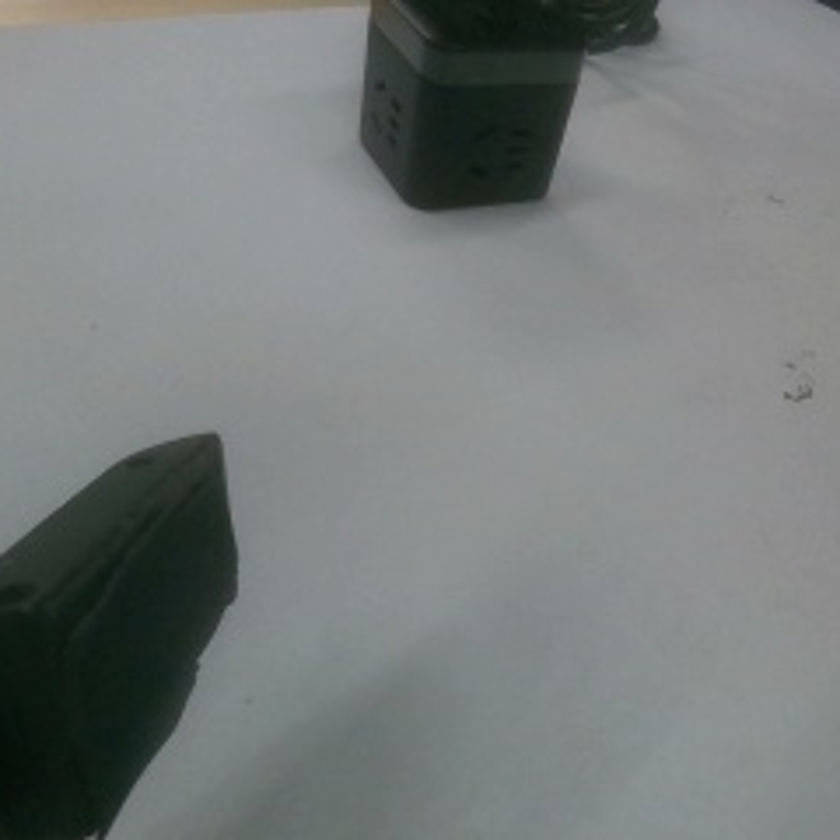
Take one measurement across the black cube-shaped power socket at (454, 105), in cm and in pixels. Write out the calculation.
True size ≈ 7.1 cm
Opposite edges: (365, 105), (568, 105)
Apparent size = 568 - 365 = 203 px
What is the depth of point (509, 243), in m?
0.262
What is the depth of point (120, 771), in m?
0.066
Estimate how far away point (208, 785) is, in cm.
12.9
